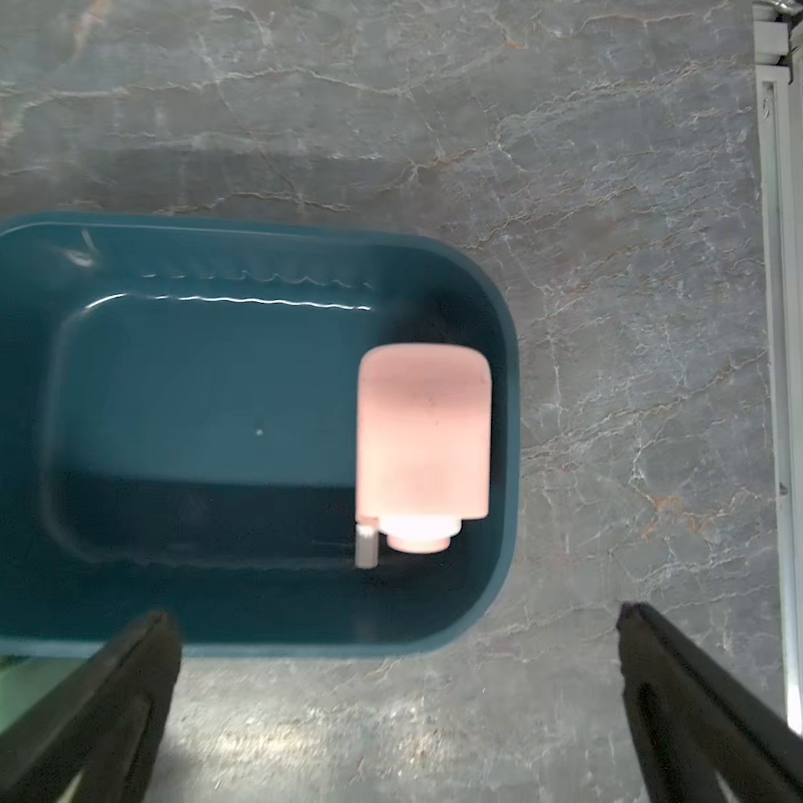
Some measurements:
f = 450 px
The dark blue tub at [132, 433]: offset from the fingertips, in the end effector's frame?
14.3 cm left, then 4.1 cm down, then 14.5 cm forward
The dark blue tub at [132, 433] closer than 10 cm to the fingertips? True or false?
false
